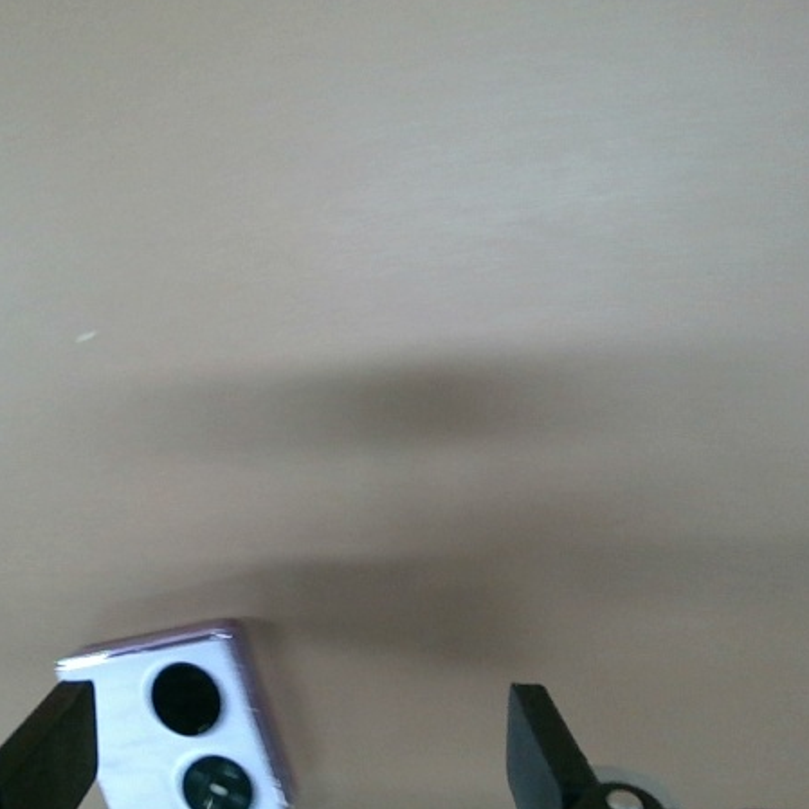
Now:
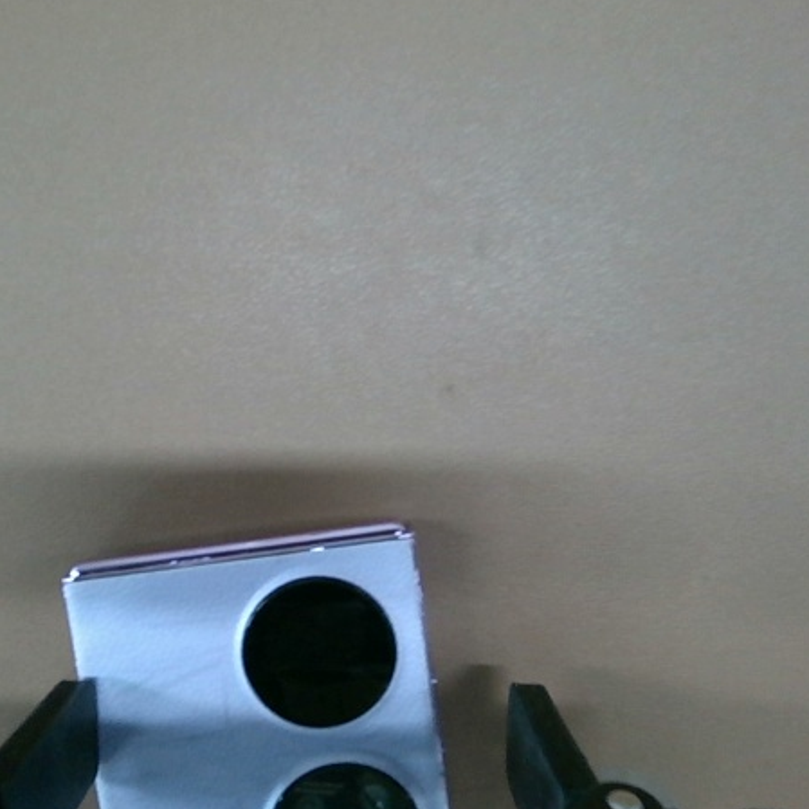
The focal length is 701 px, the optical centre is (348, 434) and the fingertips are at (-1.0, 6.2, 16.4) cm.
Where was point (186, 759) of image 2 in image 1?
[132, 754]
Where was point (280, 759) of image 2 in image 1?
[175, 752]
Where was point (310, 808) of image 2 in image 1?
[197, 776]
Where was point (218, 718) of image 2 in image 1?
[143, 733]
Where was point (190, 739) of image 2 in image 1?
[131, 744]
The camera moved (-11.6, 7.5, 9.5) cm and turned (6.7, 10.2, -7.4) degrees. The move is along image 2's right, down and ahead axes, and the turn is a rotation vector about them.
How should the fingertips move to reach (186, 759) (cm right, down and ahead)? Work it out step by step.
Match in image 1: (132, 754)
Lens distortion: small
Corrected for the turn = (132, 754) rotated by (-6.7, -10.2, 7.4) degrees = (-87, 847)
Shift in x = -87 − 186 = -273 px
Pixels from centre = -87 − 348 = -435 px
Depth = (focal length × move right − pixels from centre × move ahead) ÷ shift = (701 × (-11.6) − (-435) × 9.5) ÷ (-273) = (-8131.6 − (-4132.5)) ÷ (-273) = -3999.1 ÷ (-273) = 14.6 cm
Right of the camera = (x − centre x) × depth ÷ focal length = (186 − 348) × 14.6 ÷ 701 = -3.4 cm
Down from the camera = (y − centre y) × depth ÷ focal length = (759 − 434) × 14.6 ÷ 701 = 6.8 cm
Offset = (right, down, depth) − fingertips = (-3.4, 6.8, 14.6) − (-1.0, 6.2, 16.4) = (-2.4, 0.6, -1.8) cm
Would the fingertips close on that exact spot? maybe
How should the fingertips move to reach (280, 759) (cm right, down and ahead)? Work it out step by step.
Match in image 1: (175, 752)
Lens distortion: small
Corrected for the turn = (175, 752) rotated by (-6.7, -10.2, 7.4) degrees = (-33, 847)
Shift in x = -33 − 280 = -313 px
Pixels from centre = -33 − 348 = -381 px
Depth = (focal length × move right − pixels from centre × move ahead) ÷ shift = (701 × (-11.6) − (-381) × 9.5) ÷ (-313) = (-8131.6 − (-3619.5)) ÷ (-313) = -4512.1 ÷ (-313) = 14.4 cm
Right of the camera = (x − centre x) × depth ÷ focal length = (280 − 348) × 14.4 ÷ 701 = -1.4 cm
Down from the camera = (y − centre y) × depth ÷ focal length = (759 − 434) × 14.4 ÷ 701 = 6.7 cm
Offset = (right, down, depth) − fingertips = (-1.4, 6.7, 14.4) − (-1.0, 6.2, 16.4) = (-0.4, 0.5, -2.0) cm
Would the fingertips close on that exact spot? yes
